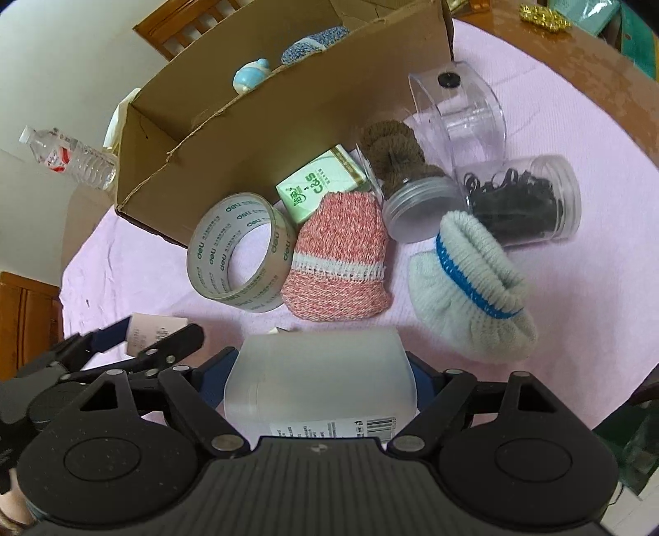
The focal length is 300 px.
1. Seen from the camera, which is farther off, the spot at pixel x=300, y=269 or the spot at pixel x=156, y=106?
the spot at pixel x=156, y=106
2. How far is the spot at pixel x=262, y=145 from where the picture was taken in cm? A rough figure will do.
20 centimetres
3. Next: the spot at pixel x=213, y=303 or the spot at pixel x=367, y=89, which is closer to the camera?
the spot at pixel x=367, y=89
